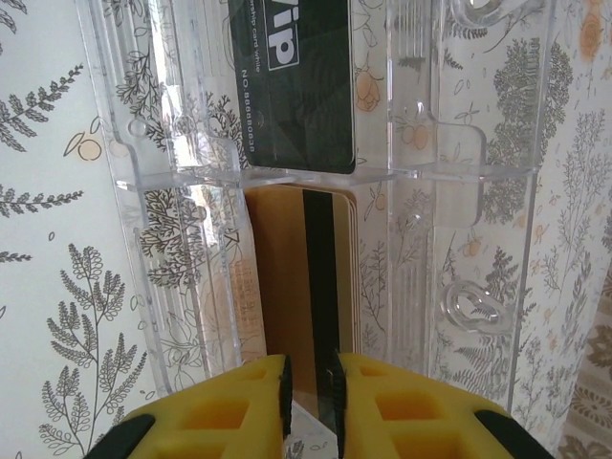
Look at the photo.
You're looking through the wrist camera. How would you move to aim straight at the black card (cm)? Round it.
left 1 cm; up 7 cm
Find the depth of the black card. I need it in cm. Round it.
10 cm
